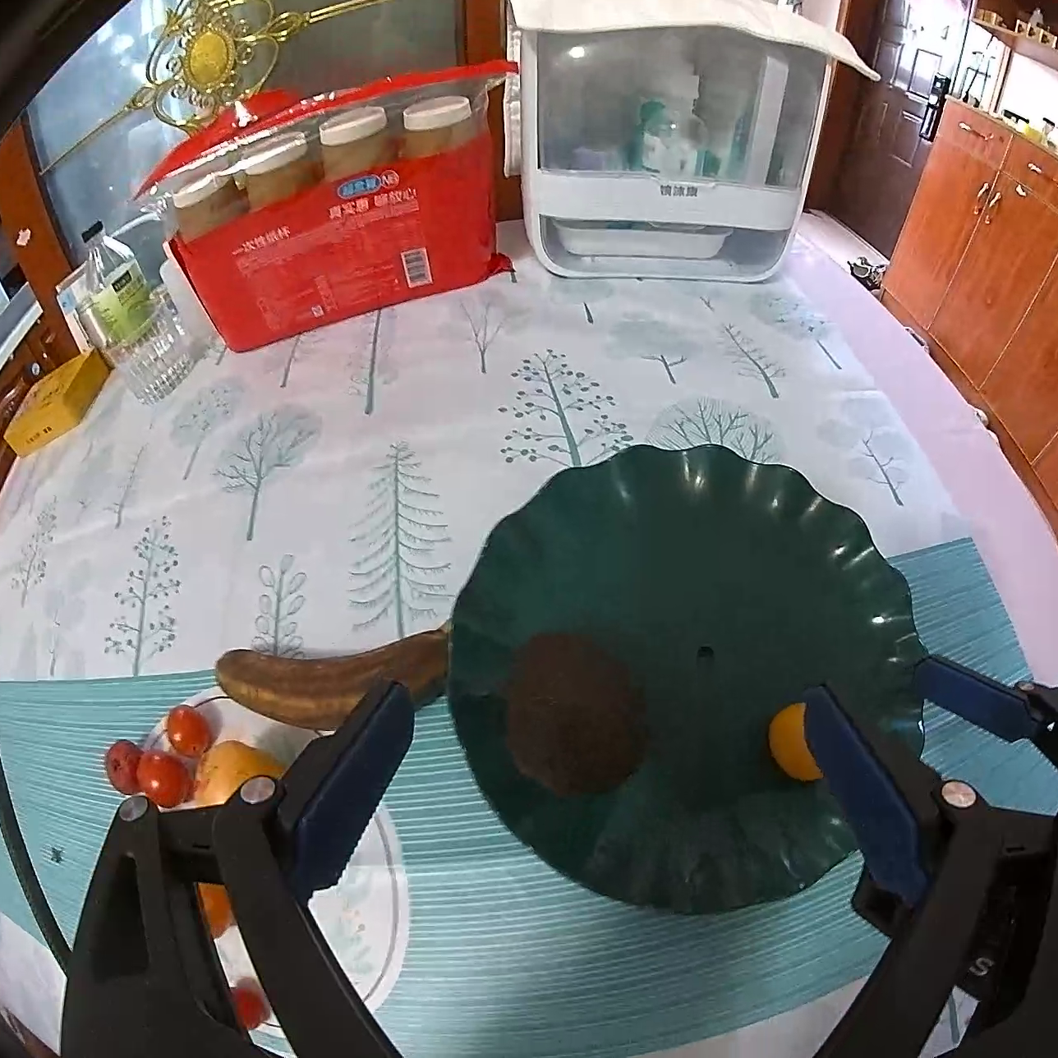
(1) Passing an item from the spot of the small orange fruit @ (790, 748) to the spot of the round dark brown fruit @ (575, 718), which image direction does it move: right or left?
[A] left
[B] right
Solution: [A] left
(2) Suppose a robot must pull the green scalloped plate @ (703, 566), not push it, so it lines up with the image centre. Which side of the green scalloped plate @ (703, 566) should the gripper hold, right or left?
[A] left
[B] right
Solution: [A] left
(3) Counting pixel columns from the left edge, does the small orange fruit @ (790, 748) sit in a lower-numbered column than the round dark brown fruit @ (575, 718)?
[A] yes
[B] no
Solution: [B] no
